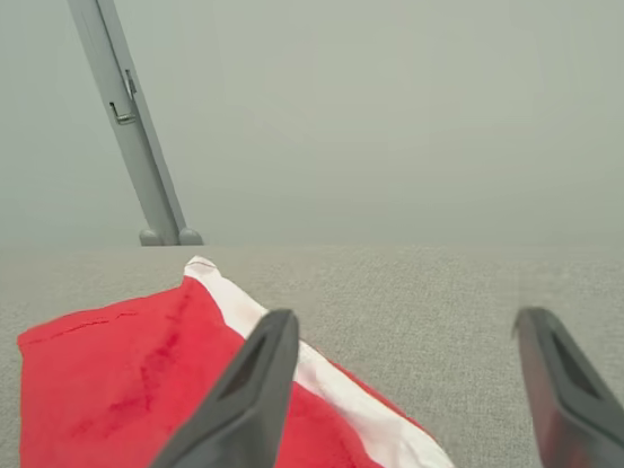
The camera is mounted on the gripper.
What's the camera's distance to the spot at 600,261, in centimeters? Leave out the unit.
39.9
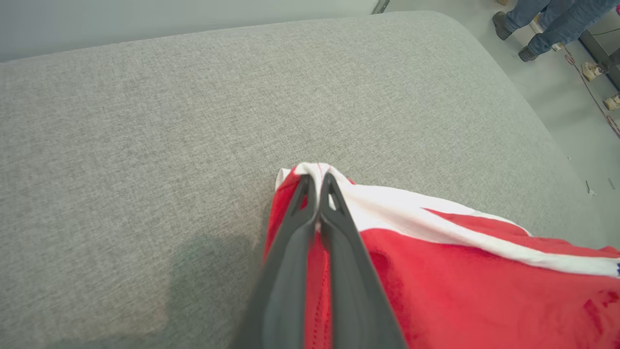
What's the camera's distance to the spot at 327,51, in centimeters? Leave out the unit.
21.3
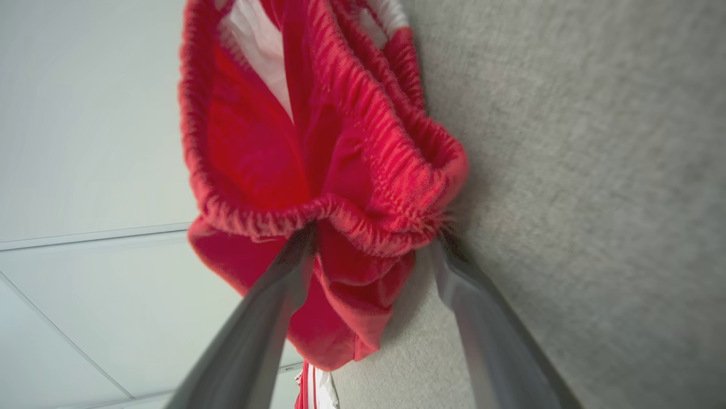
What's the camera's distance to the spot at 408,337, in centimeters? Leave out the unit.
13.9
